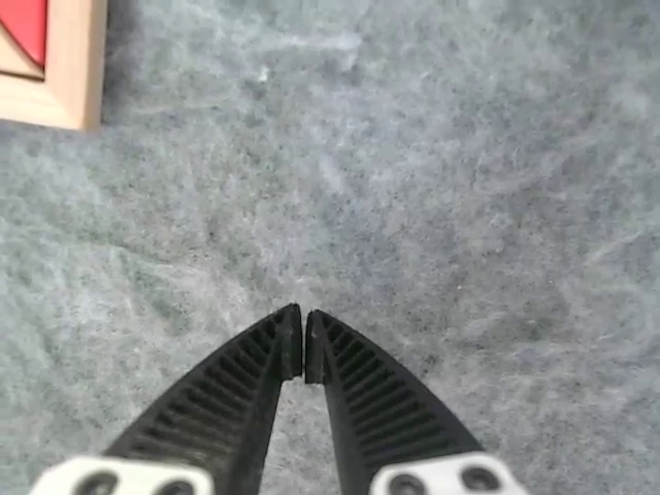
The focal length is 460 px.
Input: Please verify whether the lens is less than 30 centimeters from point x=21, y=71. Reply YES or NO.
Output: YES
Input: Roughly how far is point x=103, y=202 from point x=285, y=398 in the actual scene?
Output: 7.9 centimeters
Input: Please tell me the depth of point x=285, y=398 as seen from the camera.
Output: 14.7 centimeters
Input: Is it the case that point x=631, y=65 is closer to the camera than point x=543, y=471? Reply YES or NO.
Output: YES
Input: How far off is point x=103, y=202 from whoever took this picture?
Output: 12.9 centimeters
